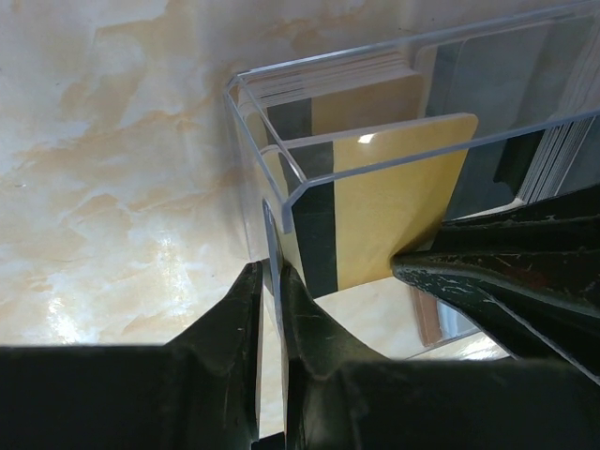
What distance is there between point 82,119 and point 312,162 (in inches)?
2.75

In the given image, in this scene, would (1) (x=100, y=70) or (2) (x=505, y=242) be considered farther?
(2) (x=505, y=242)

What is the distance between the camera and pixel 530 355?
13.9cm

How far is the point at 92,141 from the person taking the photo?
121 mm

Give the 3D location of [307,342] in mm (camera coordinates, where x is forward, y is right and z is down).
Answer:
(80, 1, 23)

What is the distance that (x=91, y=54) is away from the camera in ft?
0.349

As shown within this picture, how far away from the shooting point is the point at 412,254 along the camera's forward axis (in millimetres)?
153

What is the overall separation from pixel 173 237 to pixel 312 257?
5.6 centimetres

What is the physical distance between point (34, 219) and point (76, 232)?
0.55 inches

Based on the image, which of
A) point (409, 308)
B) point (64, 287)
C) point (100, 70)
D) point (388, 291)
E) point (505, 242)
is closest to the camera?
point (100, 70)

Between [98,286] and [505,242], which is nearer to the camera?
[505,242]

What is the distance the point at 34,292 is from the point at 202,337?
108 millimetres

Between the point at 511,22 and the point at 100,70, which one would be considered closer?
the point at 100,70

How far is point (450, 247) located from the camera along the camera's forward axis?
0.146m

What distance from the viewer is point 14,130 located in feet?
0.363

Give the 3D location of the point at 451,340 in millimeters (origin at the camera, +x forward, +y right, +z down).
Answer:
(297, 108, 83)

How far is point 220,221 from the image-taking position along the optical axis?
0.528 feet

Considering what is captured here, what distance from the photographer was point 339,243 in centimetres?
14.3

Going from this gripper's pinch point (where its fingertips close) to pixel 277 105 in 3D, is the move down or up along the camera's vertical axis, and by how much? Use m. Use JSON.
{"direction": "up", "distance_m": 0.054}

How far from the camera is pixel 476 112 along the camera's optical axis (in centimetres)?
15.2

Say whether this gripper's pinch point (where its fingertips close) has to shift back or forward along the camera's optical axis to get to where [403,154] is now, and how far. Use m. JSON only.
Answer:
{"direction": "back", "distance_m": 0.028}

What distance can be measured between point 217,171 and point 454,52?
0.307 feet

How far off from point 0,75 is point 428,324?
26.2cm

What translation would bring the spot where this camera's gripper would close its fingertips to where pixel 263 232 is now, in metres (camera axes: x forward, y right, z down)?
(0.007, -0.003, -0.017)

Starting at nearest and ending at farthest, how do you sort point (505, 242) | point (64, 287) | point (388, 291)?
point (505, 242)
point (64, 287)
point (388, 291)

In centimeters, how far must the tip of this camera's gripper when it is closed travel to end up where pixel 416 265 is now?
5.3

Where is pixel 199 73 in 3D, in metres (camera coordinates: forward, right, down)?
(0.121, -0.031, -0.046)
